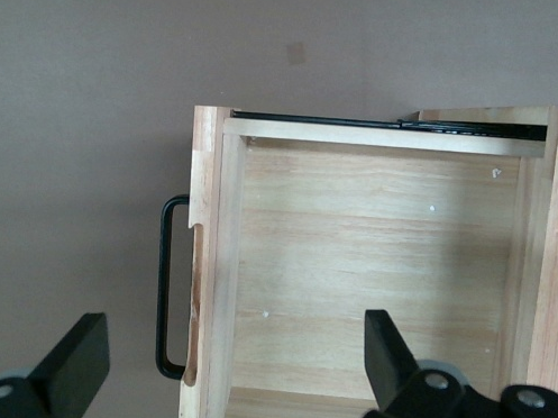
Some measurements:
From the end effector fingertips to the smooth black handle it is 27.4 cm.
